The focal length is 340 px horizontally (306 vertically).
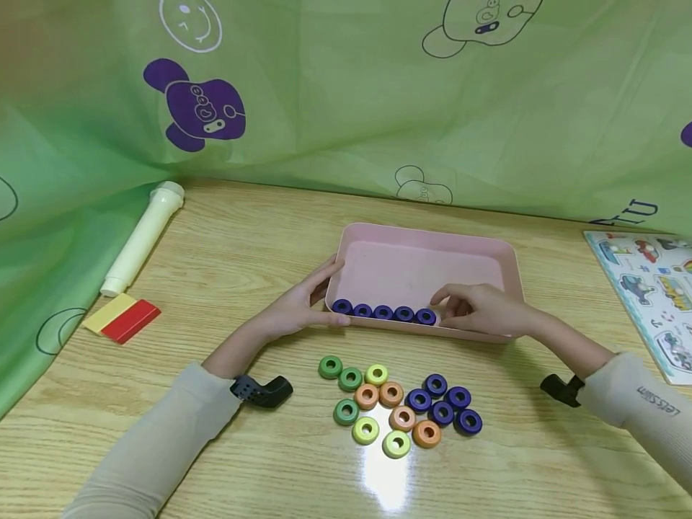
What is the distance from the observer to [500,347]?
44.6 centimetres

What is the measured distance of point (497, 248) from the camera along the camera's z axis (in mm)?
522

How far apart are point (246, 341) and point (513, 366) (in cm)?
33.7

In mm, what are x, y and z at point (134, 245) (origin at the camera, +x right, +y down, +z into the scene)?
(-306, -22, 516)

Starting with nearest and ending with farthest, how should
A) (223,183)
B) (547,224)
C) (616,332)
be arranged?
1. (616,332)
2. (547,224)
3. (223,183)

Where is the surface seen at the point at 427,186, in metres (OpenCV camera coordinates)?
(0.141, -0.140, 0.579)

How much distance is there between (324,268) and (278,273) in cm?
9.7

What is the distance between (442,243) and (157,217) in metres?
0.448

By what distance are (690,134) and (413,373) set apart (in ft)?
1.480

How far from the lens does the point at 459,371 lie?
0.427 metres

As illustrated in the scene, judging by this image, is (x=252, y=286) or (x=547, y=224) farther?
(x=547, y=224)

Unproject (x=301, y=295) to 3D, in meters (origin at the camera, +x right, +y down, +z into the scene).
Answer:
(-0.054, 0.049, 0.425)

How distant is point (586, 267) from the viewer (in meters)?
0.537

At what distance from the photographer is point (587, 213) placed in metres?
0.545

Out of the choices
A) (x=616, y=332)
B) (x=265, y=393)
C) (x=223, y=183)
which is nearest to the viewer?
(x=265, y=393)

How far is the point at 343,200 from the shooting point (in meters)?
0.640

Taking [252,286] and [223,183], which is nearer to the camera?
[252,286]

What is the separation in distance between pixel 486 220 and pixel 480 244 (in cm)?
11.1

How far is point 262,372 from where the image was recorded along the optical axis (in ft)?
1.390

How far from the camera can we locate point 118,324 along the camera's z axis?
455 mm

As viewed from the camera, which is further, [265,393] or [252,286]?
[252,286]

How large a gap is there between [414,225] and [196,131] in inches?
15.09

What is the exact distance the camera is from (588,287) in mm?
509
